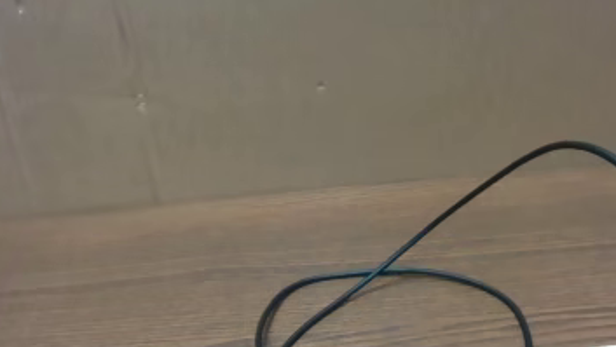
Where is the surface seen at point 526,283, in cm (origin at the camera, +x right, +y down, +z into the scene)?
(17.0, 8.6, 43.5)

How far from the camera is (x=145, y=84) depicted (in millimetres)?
607

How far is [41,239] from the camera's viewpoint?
0.59 metres

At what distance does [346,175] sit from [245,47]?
0.580 feet

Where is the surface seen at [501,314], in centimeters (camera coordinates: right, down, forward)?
(14.0, 10.2, 40.2)

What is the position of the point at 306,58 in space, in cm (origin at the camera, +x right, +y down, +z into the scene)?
(-0.2, -11.9, 59.8)

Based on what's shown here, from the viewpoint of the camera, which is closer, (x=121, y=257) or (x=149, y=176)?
(x=121, y=257)

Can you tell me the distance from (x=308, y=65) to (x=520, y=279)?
0.30m

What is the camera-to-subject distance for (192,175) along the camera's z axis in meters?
0.64

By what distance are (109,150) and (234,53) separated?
0.588 ft

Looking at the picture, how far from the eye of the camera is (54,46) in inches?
23.36

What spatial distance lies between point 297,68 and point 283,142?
0.267 feet

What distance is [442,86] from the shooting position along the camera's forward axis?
1.995 ft

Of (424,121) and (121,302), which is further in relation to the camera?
(424,121)

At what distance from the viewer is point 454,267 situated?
18.35 inches

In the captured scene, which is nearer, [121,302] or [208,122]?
[121,302]

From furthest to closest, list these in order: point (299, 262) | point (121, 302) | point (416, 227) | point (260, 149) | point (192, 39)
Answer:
point (260, 149) → point (192, 39) → point (416, 227) → point (299, 262) → point (121, 302)

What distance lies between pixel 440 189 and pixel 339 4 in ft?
0.72

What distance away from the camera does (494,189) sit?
598mm

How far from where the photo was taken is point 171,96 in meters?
0.61

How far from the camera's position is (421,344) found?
0.38 m

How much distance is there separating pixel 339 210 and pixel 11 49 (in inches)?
14.93

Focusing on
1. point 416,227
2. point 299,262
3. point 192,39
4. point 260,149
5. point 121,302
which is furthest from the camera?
point 260,149
